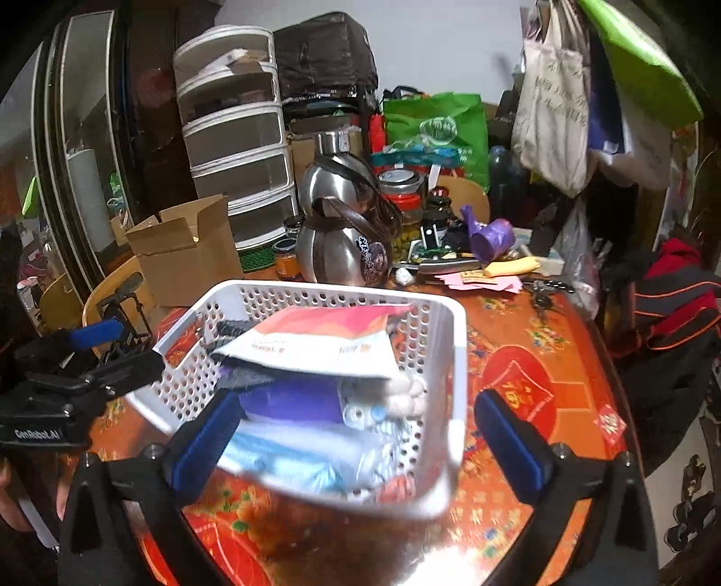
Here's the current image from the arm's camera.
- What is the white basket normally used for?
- Holding or storing items
- Is the purple cup at (491, 237) nearer the camera than the surface at (531, 320), or is it the reverse? Use a full sentence.
- Of the purple cup at (491, 237) and the surface at (531, 320), the camera is closer to the surface at (531, 320).
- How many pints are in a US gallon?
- There are 8 pints in a US gallon.
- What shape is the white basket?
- Rectangular
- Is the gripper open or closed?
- It's open
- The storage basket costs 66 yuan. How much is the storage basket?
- 66 yuan
